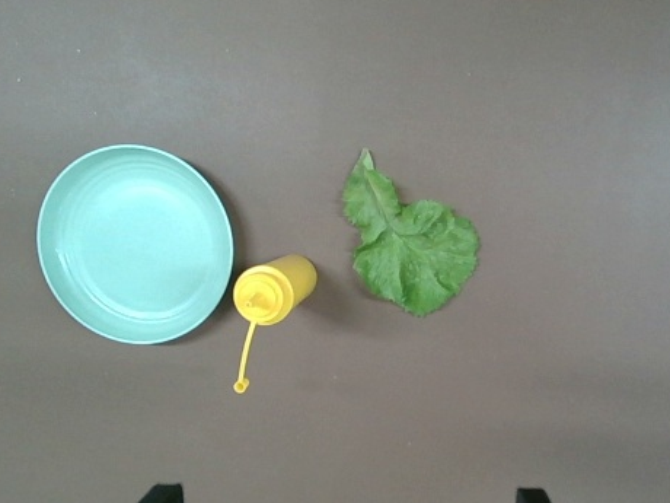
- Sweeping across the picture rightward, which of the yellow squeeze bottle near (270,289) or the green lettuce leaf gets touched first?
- the yellow squeeze bottle
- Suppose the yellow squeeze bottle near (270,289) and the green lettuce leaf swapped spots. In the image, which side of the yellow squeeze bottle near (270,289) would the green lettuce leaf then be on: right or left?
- left
